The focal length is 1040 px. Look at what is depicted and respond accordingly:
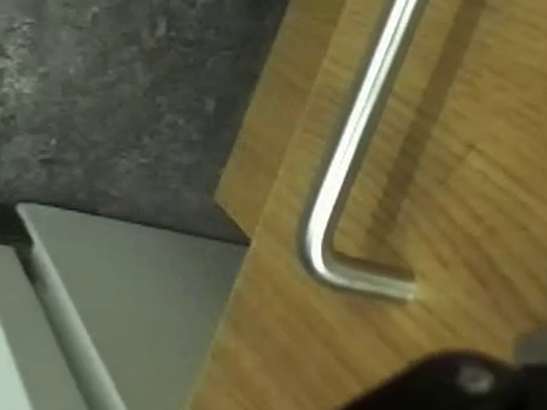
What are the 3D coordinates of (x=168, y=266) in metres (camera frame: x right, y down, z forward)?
(-0.094, 0.056, 0.983)

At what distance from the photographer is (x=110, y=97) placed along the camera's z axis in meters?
1.027

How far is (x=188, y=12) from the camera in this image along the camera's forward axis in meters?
1.019

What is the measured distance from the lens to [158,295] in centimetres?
90.5

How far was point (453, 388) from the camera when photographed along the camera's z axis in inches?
4.58

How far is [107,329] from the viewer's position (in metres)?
0.806

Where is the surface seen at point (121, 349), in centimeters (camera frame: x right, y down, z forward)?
(-10.7, 10.4, 78.1)

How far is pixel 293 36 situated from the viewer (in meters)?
0.894

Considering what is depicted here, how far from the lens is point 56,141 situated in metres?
1.027

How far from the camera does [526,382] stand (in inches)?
4.93

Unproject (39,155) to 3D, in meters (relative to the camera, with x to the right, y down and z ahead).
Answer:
(-0.218, -0.048, 1.027)

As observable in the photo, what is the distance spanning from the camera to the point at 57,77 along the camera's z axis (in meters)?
1.004
